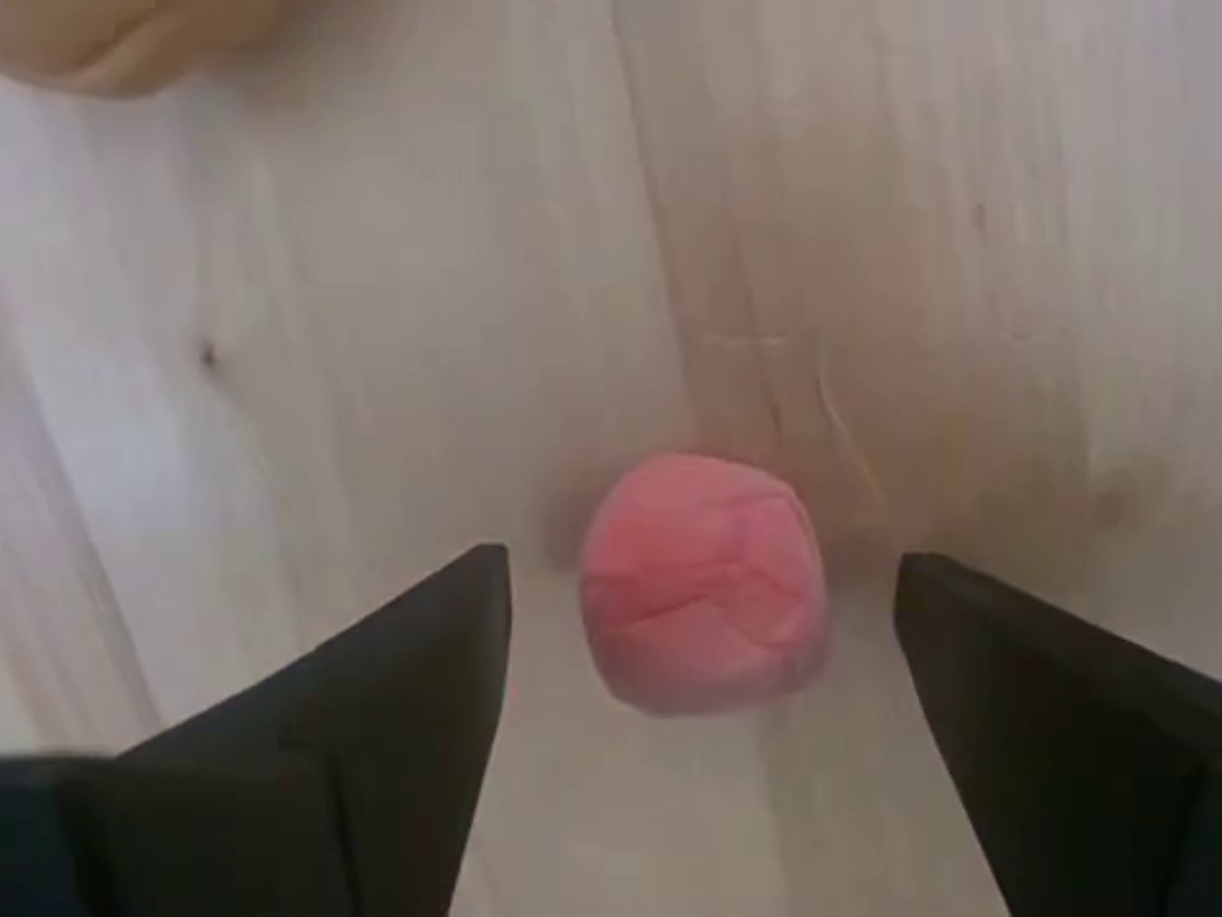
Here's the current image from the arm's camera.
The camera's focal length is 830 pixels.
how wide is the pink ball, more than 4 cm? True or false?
False.
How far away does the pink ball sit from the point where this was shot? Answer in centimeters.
Looks like 8.6 cm.
